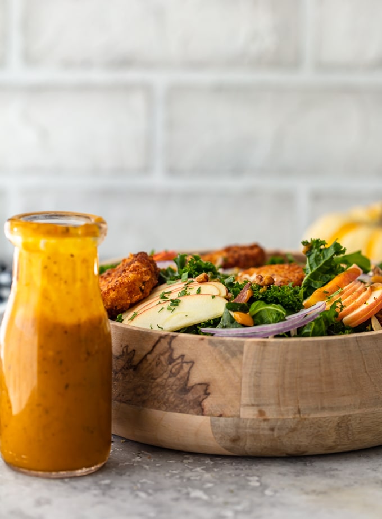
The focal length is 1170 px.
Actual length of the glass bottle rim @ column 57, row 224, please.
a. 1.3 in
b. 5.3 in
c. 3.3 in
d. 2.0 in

d. 2.0 in

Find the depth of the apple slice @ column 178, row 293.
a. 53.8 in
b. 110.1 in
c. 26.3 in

c. 26.3 in

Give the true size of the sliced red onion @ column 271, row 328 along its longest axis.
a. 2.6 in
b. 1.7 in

a. 2.6 in

